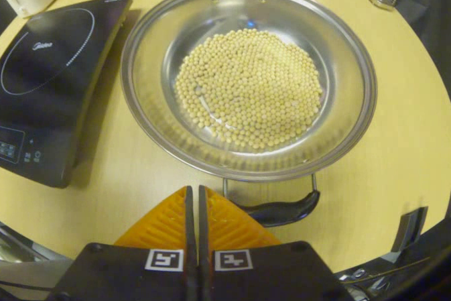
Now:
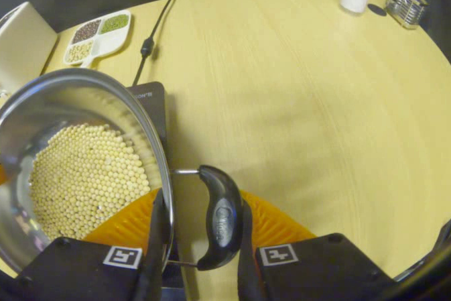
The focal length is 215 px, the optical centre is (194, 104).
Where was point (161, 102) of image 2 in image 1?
[124, 5]
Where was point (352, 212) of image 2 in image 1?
[261, 109]
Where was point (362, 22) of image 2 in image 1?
out of view
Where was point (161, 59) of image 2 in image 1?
out of view
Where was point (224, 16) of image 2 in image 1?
out of view
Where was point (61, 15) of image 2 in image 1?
out of view
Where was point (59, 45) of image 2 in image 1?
out of view
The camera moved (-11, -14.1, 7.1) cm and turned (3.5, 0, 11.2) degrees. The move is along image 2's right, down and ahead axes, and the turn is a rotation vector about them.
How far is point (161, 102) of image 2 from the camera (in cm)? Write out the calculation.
In image 1: (124, 5)
Lens distortion: too large to triangulate
Depth by eye ≈ 24.5 cm
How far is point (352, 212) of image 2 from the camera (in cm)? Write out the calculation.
In image 1: (261, 109)
Lens distortion: too large to triangulate
Depth by eye ≈ 17.4 cm
